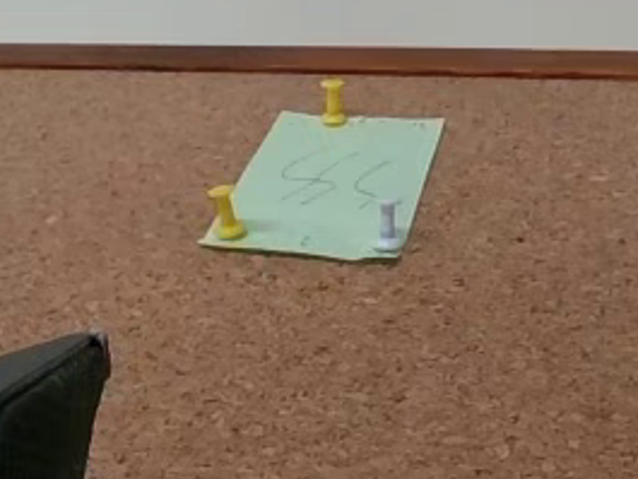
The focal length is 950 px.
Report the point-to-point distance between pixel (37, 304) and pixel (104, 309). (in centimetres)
~1.7 cm

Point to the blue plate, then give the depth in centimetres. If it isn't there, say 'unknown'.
unknown

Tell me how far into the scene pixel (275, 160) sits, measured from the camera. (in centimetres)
26.7 cm, roughly.

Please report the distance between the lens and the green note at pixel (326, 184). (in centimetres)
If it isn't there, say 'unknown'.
It's 25.2 cm away.

